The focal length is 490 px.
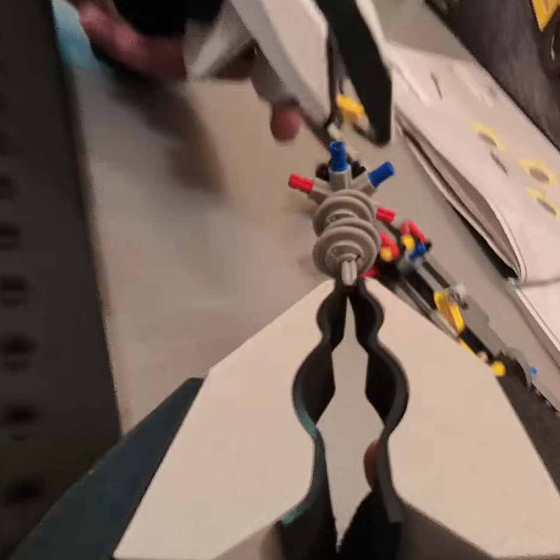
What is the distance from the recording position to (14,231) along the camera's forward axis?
0.177 meters

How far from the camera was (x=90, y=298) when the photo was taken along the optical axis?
0.175 m

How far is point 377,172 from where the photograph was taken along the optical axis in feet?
0.542

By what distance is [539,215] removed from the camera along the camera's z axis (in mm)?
343

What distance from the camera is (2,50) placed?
8.93 inches

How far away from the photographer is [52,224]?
0.606ft

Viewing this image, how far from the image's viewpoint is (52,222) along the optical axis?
185 millimetres

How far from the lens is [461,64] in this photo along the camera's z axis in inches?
19.40
